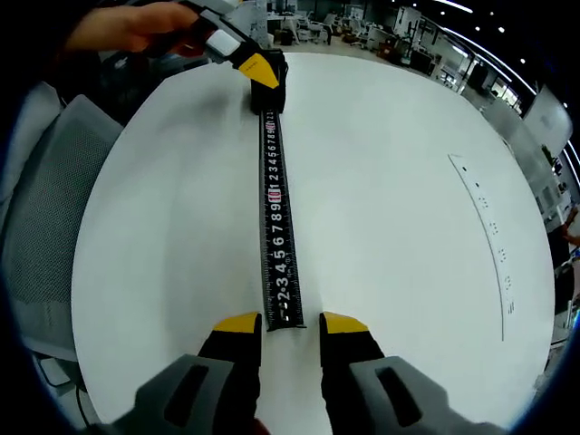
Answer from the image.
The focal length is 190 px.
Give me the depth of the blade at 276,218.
6 in

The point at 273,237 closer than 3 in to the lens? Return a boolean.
False

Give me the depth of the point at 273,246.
5 in

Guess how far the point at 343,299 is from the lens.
5 in

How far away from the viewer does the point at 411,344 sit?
5 in

